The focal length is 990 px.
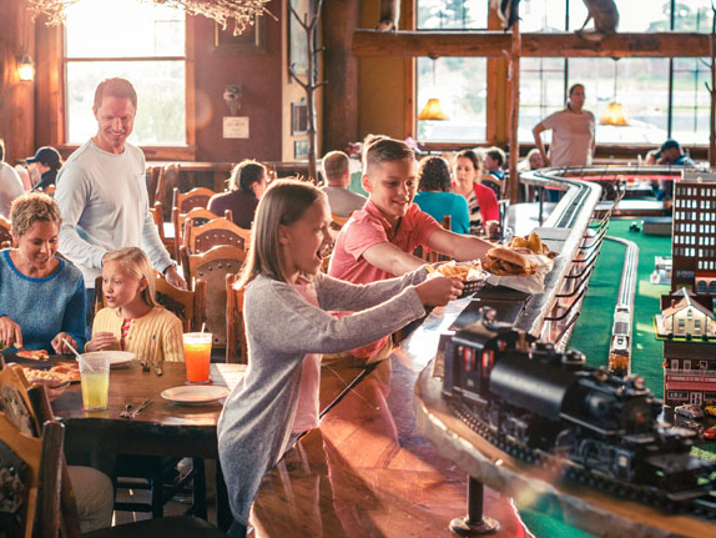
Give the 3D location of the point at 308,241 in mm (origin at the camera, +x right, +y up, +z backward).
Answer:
(-111, 62, -2236)

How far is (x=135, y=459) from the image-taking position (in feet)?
12.3

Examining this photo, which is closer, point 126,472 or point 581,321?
point 126,472

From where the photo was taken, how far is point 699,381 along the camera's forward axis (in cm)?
526

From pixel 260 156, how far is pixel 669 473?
38.6ft

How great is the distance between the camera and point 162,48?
1346cm

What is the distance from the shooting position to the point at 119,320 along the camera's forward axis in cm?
361

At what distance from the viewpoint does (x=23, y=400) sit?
7.38 feet

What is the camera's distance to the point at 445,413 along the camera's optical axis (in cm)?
168

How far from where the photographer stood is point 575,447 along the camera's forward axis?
142 centimetres

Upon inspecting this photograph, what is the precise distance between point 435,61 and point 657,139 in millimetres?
3861

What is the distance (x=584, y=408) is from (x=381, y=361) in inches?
66.6

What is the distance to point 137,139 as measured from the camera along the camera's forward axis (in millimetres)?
13750

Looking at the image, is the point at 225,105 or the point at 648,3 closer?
the point at 225,105

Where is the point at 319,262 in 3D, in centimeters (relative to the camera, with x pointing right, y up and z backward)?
(-9, 1, -228)

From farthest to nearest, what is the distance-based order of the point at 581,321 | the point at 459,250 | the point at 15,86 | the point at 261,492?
the point at 15,86, the point at 581,321, the point at 459,250, the point at 261,492

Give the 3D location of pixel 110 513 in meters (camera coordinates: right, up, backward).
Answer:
(-0.69, -0.68, -2.77)

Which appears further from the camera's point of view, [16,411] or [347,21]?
[347,21]

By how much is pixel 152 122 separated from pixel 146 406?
37.1 feet

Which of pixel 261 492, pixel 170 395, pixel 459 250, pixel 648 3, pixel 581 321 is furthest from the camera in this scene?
pixel 648 3

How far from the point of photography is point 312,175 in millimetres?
9492

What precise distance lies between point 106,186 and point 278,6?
8865 millimetres

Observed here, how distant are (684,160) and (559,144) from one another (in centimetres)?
157
